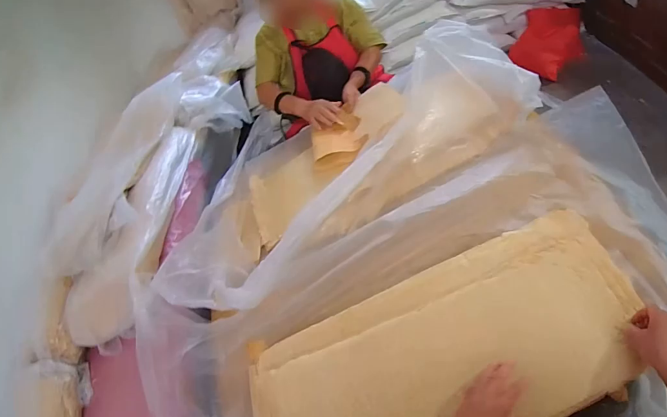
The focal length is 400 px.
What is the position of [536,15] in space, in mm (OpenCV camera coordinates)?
(1094, -1216, 1947)

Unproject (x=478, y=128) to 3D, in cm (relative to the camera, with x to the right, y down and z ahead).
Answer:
(34.7, -20.4, 91.6)

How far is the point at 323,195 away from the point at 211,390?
490mm

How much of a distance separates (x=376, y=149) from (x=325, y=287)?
337 mm

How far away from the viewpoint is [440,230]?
81.9 centimetres

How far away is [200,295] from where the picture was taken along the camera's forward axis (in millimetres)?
815

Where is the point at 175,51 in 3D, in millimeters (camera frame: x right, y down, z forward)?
(-974, -908, 2056)

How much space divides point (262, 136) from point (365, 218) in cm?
70.6

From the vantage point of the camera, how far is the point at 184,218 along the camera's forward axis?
114.2cm

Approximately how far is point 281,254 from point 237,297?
0.442ft

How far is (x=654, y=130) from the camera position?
54.15 inches

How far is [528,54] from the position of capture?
1688 millimetres

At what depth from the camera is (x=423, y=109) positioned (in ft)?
3.139

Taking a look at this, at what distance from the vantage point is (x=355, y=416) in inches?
22.96

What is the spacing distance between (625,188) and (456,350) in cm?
50.7

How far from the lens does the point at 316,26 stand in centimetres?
133.0

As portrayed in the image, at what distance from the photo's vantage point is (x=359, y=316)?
0.734 meters
